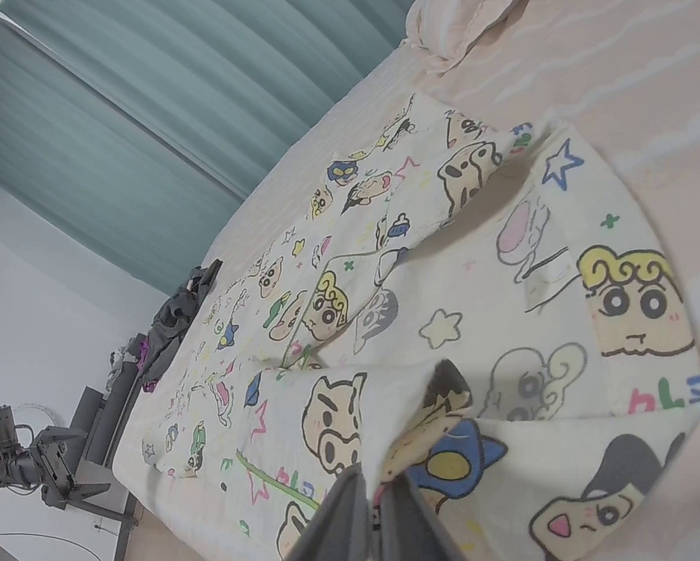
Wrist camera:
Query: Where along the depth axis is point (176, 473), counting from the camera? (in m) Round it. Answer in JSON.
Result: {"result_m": 0.28}
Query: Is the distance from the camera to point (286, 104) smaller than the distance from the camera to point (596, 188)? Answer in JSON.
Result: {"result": false}
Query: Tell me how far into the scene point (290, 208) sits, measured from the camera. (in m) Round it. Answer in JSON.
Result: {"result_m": 0.56}
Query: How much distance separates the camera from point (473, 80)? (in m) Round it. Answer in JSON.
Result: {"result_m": 0.29}
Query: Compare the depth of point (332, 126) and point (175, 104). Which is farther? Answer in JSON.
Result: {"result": "point (175, 104)"}
